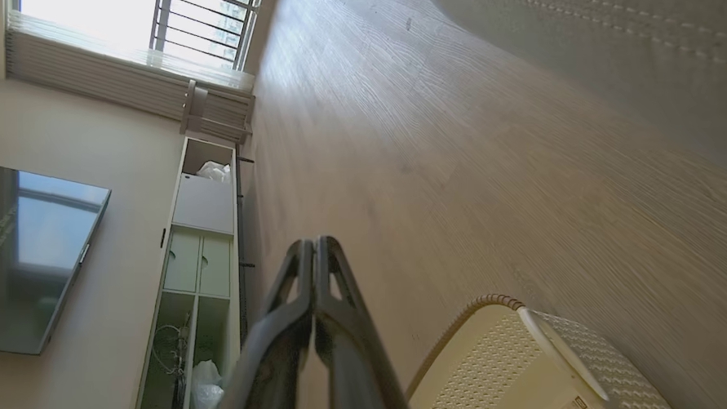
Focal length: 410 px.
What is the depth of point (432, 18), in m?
0.962
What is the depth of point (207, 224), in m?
2.005
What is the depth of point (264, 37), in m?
3.573
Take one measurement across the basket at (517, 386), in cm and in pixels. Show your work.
True size ≈ 25.0 cm
Opposite edges: (410, 386), (653, 386)
Apparent size = 653 - 410 = 243 px
